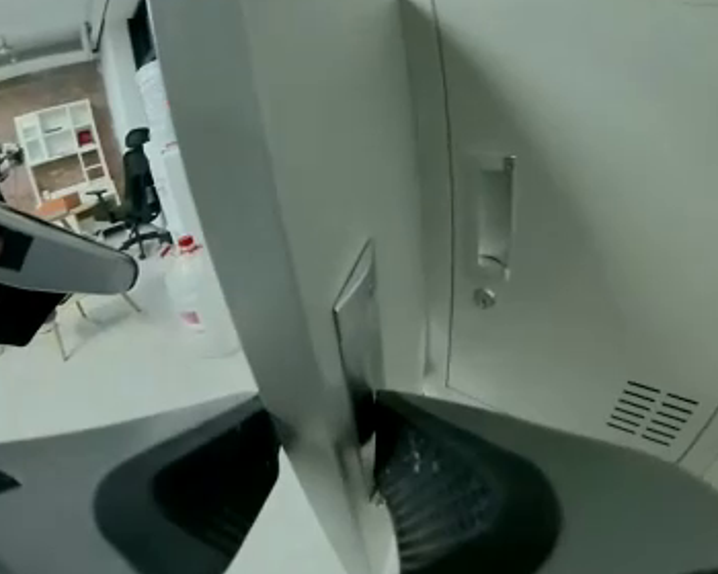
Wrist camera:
Depth reading at the spot at 150,146 (millimeters)? Digits only.

1306

Which is at a greater distance from the camera, the spot at 195,244 or the spot at 507,128?

spot at 195,244

What's the camera depth reading for the spot at 517,253 (millimeters)? Digits only.

242

does the spot at 552,267 exceed 500 millimeters in distance from the camera
Reply YES or NO.

NO

Estimate depth: the spot at 251,206. Answer in millimeters. Digits only.

57

What's the distance from my viewpoint to the spot at 91,89 (millimeters)? Digits only.

2679

